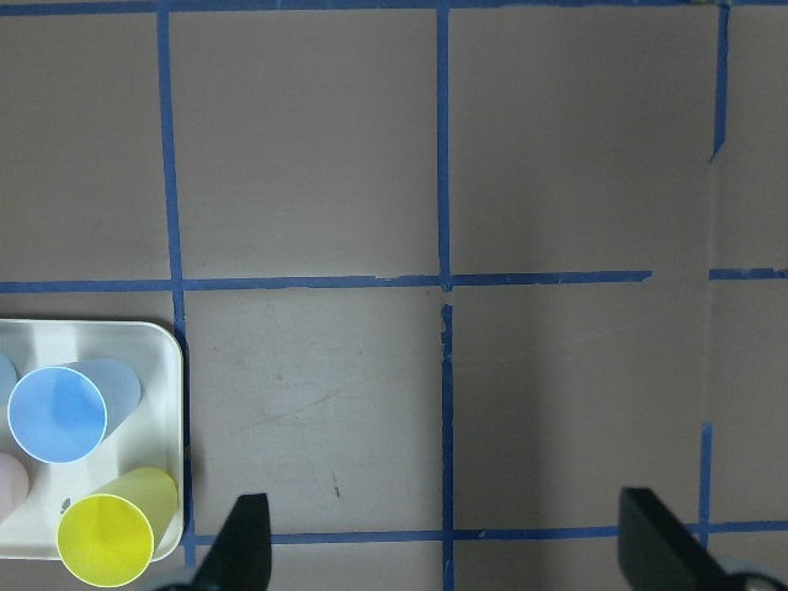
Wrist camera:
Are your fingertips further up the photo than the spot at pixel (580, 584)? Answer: Yes.
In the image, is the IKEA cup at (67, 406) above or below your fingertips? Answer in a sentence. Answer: The IKEA cup at (67, 406) appears above the fingertips in the image.
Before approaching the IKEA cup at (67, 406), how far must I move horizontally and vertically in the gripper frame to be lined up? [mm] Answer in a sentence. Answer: To line the gripper up with the IKEA cup at (67, 406) in its own frame, it should move 293mm to the left and 70mm down.
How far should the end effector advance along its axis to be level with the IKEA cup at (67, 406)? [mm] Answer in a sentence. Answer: The approach-axis offset between the TCP and the IKEA cup at (67, 406) is 311mm.
